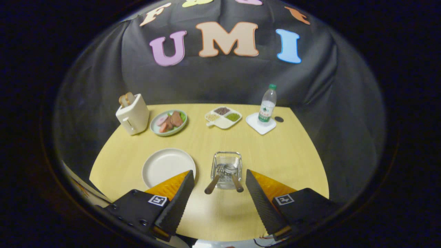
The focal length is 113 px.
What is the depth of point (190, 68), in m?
0.564
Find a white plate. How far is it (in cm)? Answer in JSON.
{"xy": [169, 167], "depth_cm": 35.6}
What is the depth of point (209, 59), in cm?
51.9
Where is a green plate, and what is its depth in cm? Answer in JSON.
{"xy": [154, 128], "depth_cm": 52.8}
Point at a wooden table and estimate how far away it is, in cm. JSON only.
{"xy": [275, 162], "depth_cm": 37.2}
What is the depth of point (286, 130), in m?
0.494
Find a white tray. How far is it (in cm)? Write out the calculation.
Location: (223, 117)
Endpoints: (205, 114), (239, 120)
Span in pixels = sqrt((239 - 205)**2 + (120 - 114)**2) = 35 px
Real span ~ 18.3 cm
Distance from the camera = focal length * real span / span in pixels = 113 * 18.3 / 35 = 59.1 cm
